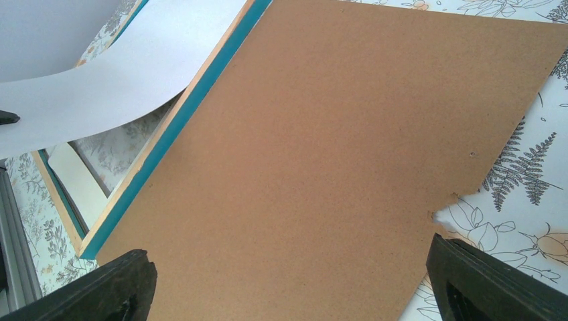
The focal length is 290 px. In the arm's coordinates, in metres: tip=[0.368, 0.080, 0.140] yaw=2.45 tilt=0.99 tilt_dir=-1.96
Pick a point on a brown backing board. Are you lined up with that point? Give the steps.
Brown backing board: pixel (351, 124)
Where the gripper would land if lowered vertically: (371, 288)
Error right in the image: about 0.002 m
Error up in the image: about 0.133 m
Image right, in the arm's axes = (cos(yaw), sin(yaw)) = (cos(2.45), sin(2.45)) = (-0.770, 0.638)
Image up, in the arm's axes = (-sin(yaw), cos(yaw)) = (-0.638, -0.770)
Move = error right * image right + error up * image up = 0.002 * (-0.770, 0.638) + 0.133 * (-0.638, -0.770) = (-0.086, -0.101) m
Target = tip + move = (0.368, 0.080) + (-0.086, -0.101) = (0.282, -0.021) m
Length of the move = sqrt((-0.086)^2 + (-0.101)^2) = 0.133 m
Lined up (within 0.02 m)? 0.133 >= 0.02, so no
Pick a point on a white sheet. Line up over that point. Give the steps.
White sheet: pixel (72, 103)
Where the gripper would land if lowered vertically: (371, 288)
Error right in the image: about -0.337 m
Error up in the image: about 0.223 m
Image right, in the arm's axes = (cos(yaw), sin(yaw)) = (cos(2.45), sin(2.45)) = (-0.770, 0.638)
Image up, in the arm's axes = (-sin(yaw), cos(yaw)) = (-0.638, -0.770)
Move = error right * image right + error up * image up = -0.337 * (-0.770, 0.638) + 0.223 * (-0.638, -0.770) = (0.117, -0.387) m
Target = tip + move = (0.368, 0.080) + (0.117, -0.387) = (0.485, -0.307) m
Length of the move = sqrt(0.117^2 + (-0.387)^2) = 0.404 m
Lined up before moving (within 0.02 m)? 0.404 >= 0.02, so no
